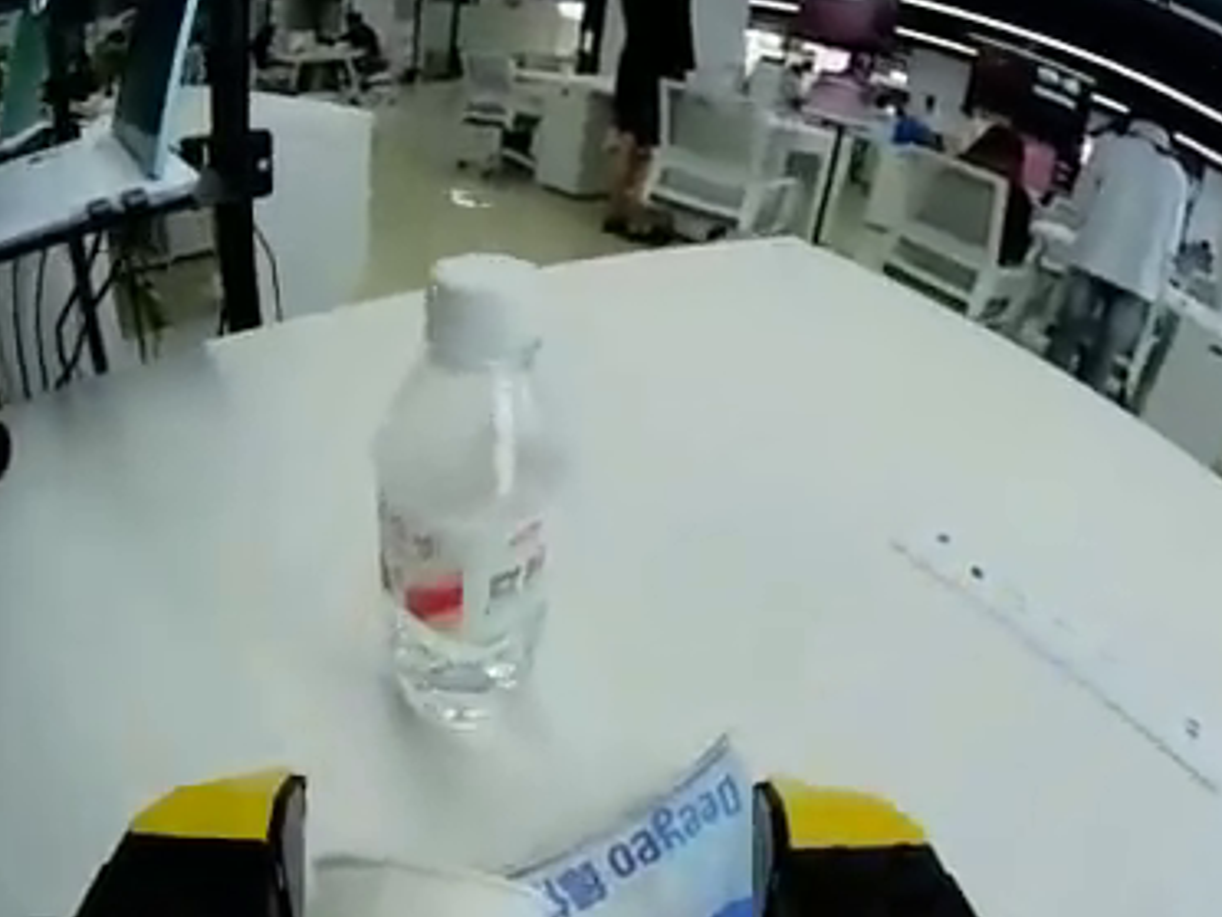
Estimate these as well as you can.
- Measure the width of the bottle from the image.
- My estimate is 0.052 m.
